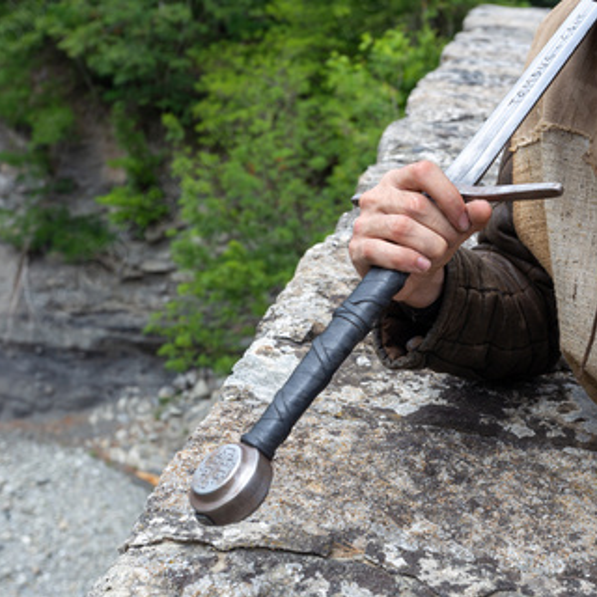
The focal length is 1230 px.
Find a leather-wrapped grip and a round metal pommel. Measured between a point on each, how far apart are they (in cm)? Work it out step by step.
Leather-wrapped grip: pixel (325, 359), depth ≈ 84.5 cm
Round metal pommel: pixel (230, 484), depth ≈ 77.4 cm
Offset across the image ≈ 9.4 cm
Depth offset = 84.5 - 77.4 = 7.1 cm
Distance = √(offset across the image² + depth offset²) = √(9.4² + 7.1²) = 11.8 cm
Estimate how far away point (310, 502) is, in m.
1.022
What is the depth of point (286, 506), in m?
1.013
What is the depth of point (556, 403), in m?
1.213
